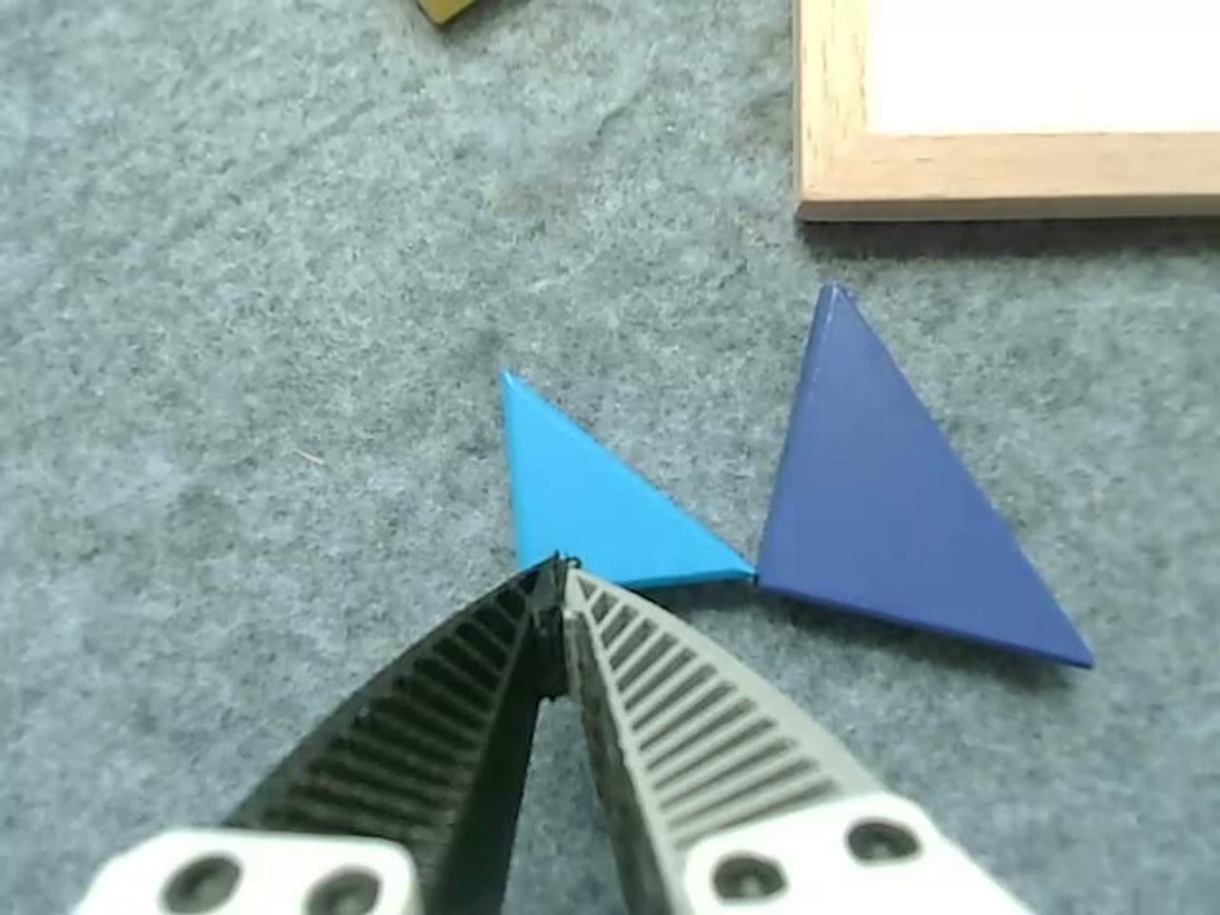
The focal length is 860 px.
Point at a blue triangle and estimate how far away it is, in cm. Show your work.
Location: (883, 528)
Edges: (784, 592), (964, 471)
Size in pixels = √((964 - 784)² + (592 - 471)²) = 217 px
Actual size ≈ 3.1 cm
Depth = focal length · actual size / size in pixels = 860 · 3.1 / 217 = 12.3 cm
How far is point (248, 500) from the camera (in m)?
0.139
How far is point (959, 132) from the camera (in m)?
0.126
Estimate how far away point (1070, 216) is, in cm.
12.7
